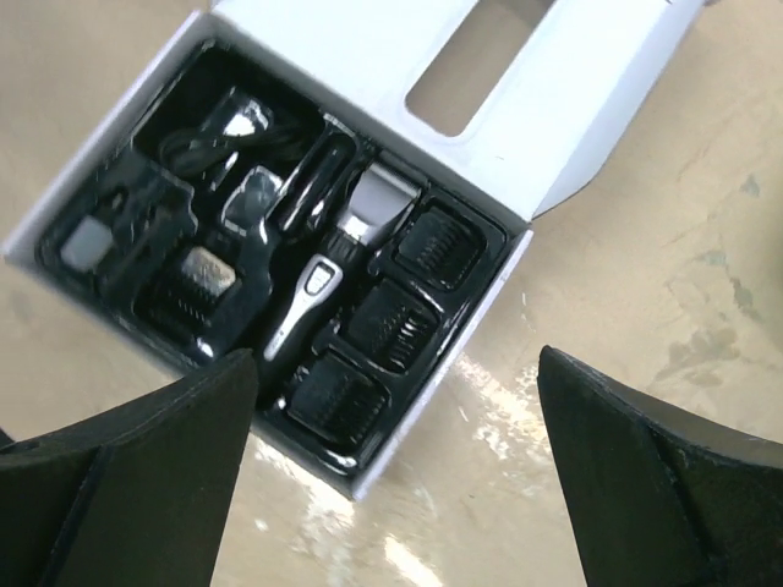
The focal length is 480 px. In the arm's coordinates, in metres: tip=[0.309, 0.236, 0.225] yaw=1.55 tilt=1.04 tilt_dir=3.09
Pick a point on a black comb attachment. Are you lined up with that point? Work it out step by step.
Black comb attachment: pixel (442, 247)
Spot straight below the gripper: (385, 369)
Gap right in the picture ~ 0.037 m
Gap up in the picture ~ 0.082 m
Picture right, in the arm's axes = (cos(yaw), sin(yaw)) = (cos(1.55), sin(1.55)) = (0.021, 1.000)
Picture up, in the arm's axes = (-sin(yaw), cos(yaw)) = (-1.000, 0.021)
Move = gap right * picture right + gap up * picture up = 0.037 * (0.021, 1.000) + 0.082 * (-1.000, 0.021) = (-0.081, 0.039) m
New position = tip + move = (0.309, 0.236) + (-0.081, 0.039) = (0.228, 0.275) m
Length of the move = sqrt((-0.081)**2 + 0.039**2) = 0.090 m
Lined up (within 0.02 m)? 0.090 >= 0.02, so no
